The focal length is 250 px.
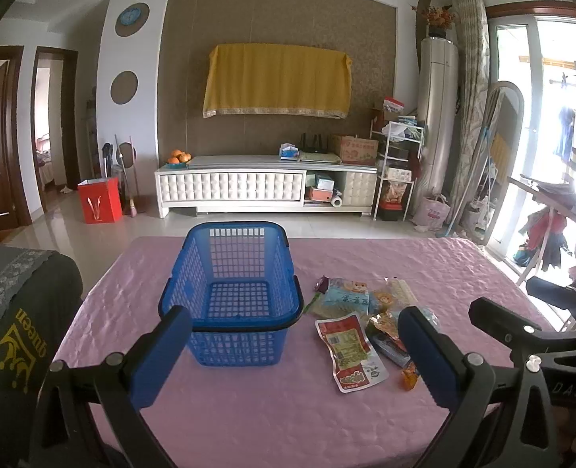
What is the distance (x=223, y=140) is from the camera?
1.864 meters

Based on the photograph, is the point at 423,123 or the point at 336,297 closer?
the point at 336,297

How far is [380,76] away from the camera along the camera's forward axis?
1701 millimetres

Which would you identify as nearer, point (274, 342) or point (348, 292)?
point (274, 342)

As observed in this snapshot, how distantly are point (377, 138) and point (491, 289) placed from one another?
5.434 ft

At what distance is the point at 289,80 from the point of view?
163.2cm

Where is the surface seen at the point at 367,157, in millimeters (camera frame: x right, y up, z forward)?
(623, 601, 1785)

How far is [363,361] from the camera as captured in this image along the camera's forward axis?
0.330 meters

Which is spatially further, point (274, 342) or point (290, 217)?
point (290, 217)

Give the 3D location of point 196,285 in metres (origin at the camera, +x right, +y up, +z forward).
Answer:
(-0.163, -0.090, 0.405)

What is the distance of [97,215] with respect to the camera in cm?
153.6

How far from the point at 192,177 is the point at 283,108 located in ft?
2.859

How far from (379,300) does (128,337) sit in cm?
47.1

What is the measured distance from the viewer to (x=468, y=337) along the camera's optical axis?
1.167 feet

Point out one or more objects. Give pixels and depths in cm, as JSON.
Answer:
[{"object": "blue basket", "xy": [232, 286], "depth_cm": 48.3}]

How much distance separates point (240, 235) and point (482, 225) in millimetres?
2580

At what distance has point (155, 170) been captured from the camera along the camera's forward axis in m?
1.847

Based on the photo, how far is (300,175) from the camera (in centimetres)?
173.9
